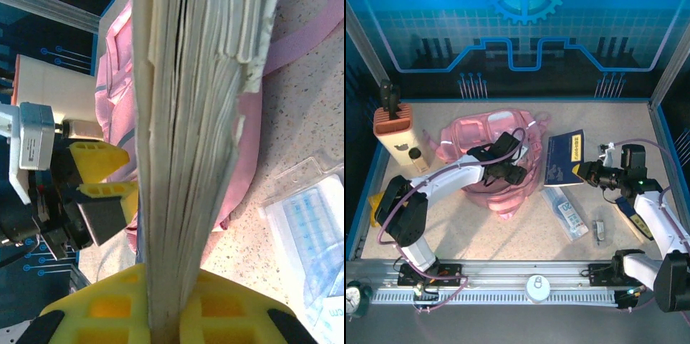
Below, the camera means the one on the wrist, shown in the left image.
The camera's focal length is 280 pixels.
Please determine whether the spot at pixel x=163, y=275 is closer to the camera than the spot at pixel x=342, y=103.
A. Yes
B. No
A. Yes

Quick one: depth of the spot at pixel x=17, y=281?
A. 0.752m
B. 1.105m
A. 0.752m

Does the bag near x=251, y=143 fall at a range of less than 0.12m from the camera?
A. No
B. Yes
A. No

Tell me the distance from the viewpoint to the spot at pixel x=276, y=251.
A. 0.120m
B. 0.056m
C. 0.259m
C. 0.259m

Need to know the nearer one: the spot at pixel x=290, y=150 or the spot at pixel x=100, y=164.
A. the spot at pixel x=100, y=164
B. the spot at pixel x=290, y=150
B. the spot at pixel x=290, y=150

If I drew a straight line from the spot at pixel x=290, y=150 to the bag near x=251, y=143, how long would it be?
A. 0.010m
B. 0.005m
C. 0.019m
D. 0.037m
D. 0.037m

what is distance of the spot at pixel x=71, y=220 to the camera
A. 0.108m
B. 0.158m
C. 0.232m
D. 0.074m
C. 0.232m

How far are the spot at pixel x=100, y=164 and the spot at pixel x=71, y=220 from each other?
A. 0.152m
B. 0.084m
B. 0.084m

